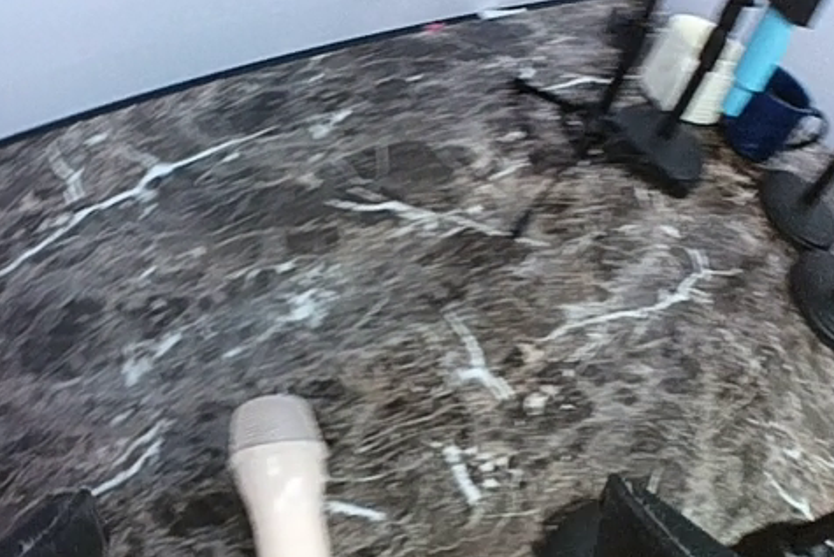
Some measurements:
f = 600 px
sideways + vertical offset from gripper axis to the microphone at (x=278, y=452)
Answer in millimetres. left: 32 millimeters, then down: 131 millimeters
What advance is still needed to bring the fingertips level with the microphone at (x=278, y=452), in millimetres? roughly 140 millimeters
